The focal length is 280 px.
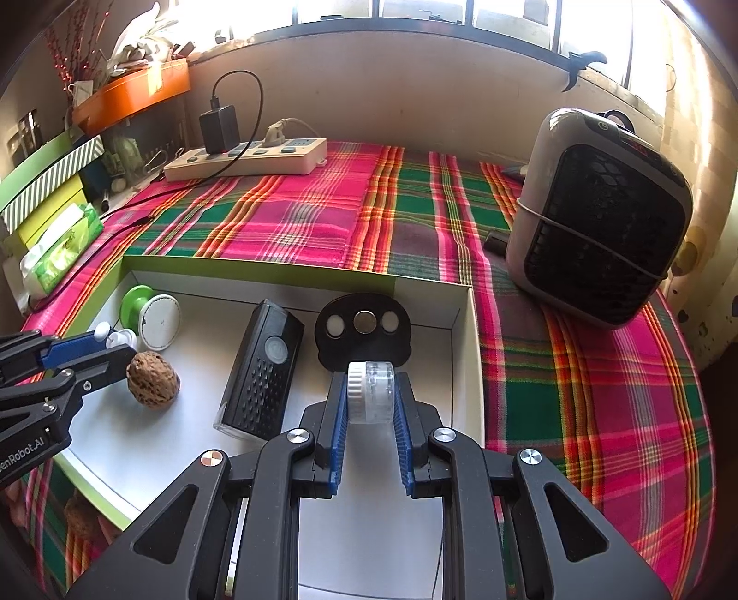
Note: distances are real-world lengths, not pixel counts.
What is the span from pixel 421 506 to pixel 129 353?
16.3 centimetres

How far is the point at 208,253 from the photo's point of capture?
0.661 feet

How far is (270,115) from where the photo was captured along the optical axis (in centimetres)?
39.4

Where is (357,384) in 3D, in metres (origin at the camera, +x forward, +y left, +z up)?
(0.108, 0.004, -0.029)

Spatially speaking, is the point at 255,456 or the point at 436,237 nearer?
the point at 255,456

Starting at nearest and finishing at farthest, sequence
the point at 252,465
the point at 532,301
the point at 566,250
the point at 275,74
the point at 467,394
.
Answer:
the point at 252,465, the point at 467,394, the point at 566,250, the point at 532,301, the point at 275,74

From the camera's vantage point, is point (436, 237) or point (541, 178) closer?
point (541, 178)

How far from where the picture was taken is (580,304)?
5.81 inches

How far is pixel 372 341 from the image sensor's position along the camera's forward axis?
12.9 cm

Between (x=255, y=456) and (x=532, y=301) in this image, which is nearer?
(x=255, y=456)

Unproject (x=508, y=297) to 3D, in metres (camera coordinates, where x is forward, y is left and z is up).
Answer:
(0.177, -0.096, 0.008)

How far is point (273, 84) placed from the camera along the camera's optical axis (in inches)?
13.89

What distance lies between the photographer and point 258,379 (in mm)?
110

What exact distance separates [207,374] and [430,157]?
0.374 metres

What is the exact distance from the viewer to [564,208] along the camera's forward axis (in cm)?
12.2

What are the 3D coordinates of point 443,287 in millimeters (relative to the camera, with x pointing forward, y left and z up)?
(133, -37, 11)

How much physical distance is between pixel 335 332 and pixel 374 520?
8.7 centimetres

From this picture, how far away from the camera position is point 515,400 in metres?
0.130

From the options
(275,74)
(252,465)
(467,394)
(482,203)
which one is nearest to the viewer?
(252,465)

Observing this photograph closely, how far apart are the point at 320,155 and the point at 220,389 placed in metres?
0.303

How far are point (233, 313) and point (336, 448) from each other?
118 millimetres

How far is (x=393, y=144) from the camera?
15.64 inches

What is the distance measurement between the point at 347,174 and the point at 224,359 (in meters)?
0.247
